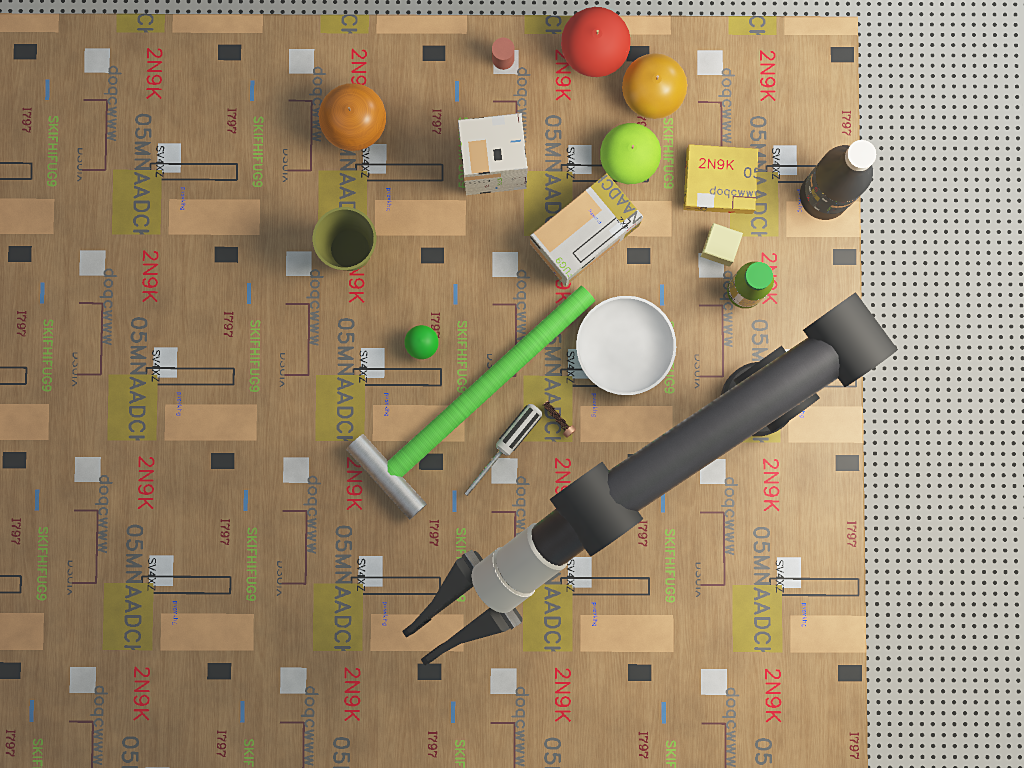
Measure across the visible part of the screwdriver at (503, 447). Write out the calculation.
True size ≈ 13.0 cm
Edges: (465, 494), (536, 408)
Size in the image = √((536 − 465)² + (494 − 408)²) = 112 px
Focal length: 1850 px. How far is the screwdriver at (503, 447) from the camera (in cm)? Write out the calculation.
Depth = focal length × true size ÷ size in the image = 1850 × 13.0 ÷ 112 = 214.7 cm
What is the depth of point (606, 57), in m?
2.139
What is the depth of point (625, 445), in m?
2.166
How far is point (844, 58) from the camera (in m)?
2.207
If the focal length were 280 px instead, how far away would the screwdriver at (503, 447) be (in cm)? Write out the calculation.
Depth = focal length × true size ÷ size in the image = 280 × 13.0 ÷ 112 = 32.5 cm
